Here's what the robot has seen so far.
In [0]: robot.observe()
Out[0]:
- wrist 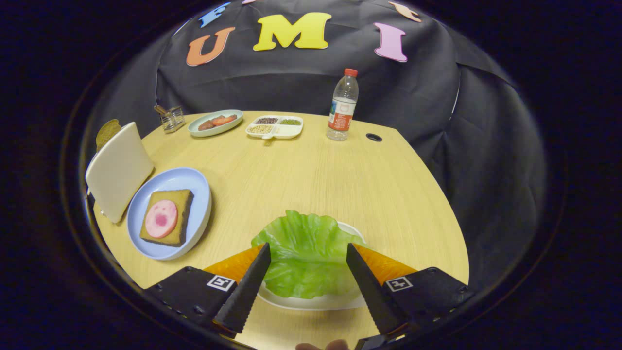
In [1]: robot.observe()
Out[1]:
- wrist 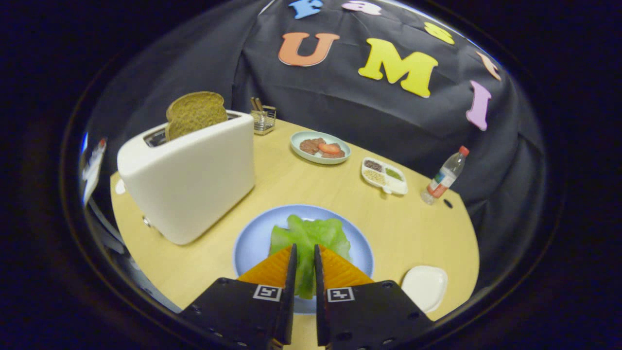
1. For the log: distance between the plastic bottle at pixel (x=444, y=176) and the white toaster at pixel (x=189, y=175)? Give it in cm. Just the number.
58.0
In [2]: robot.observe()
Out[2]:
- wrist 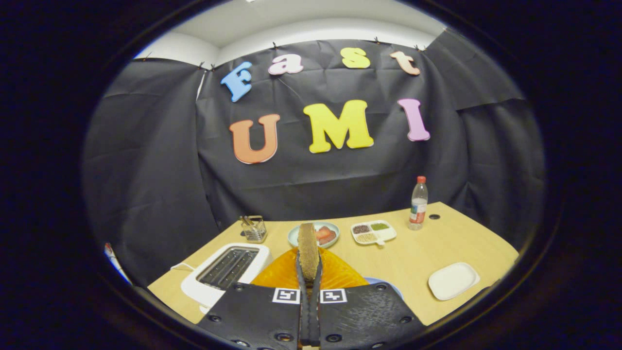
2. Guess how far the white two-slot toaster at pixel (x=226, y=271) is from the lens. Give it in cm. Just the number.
18.8
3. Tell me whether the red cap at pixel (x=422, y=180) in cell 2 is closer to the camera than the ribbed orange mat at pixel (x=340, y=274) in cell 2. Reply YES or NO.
NO.
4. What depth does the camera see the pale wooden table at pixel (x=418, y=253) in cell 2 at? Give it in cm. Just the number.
35.4
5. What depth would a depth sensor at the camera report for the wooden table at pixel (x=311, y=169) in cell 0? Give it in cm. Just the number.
31.6
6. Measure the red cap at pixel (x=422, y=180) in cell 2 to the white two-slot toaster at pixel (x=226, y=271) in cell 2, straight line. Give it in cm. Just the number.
63.1
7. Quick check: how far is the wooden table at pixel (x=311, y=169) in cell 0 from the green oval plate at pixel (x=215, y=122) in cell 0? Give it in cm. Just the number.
40.8
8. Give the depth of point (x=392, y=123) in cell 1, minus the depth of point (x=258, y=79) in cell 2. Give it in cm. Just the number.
-13.3
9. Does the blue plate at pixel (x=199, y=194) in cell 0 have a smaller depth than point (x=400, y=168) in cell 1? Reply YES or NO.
YES.
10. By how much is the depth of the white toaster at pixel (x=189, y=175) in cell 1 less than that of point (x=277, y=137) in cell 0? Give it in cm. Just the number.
25.9
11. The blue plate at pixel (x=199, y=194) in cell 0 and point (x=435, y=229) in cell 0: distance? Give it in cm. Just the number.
43.2
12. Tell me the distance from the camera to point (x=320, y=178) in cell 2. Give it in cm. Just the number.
84.3
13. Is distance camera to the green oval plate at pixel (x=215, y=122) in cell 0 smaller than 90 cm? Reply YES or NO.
YES.
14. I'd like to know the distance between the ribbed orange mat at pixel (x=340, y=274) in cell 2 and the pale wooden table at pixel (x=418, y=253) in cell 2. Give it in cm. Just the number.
45.2
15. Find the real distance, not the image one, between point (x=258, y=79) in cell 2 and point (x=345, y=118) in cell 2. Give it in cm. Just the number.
64.4
